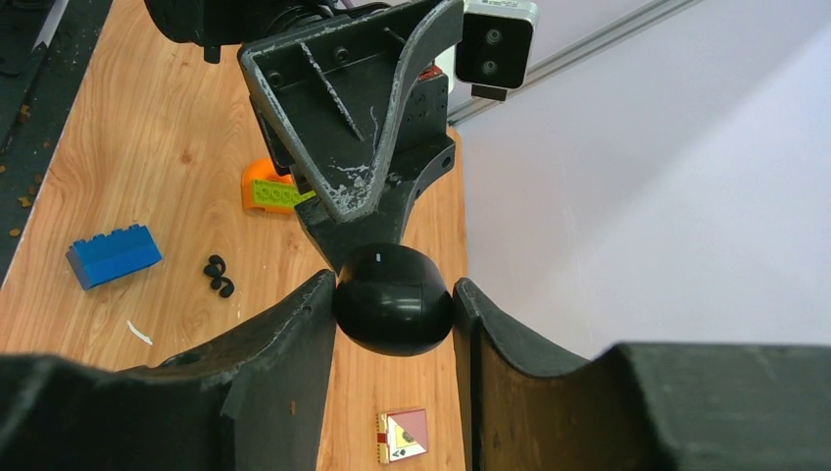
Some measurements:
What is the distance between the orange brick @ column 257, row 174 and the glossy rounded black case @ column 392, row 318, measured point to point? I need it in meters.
I get 0.487 m.

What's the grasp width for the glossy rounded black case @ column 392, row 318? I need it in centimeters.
The glossy rounded black case @ column 392, row 318: about 3.7 cm.

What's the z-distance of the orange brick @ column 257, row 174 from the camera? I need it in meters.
Roughly 0.557 m.

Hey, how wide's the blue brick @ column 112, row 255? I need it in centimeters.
It measures about 4.2 cm.

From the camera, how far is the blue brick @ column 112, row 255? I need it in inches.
Estimated at 15.5 in.

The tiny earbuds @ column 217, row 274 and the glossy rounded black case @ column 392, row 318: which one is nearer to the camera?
The glossy rounded black case, it seems.

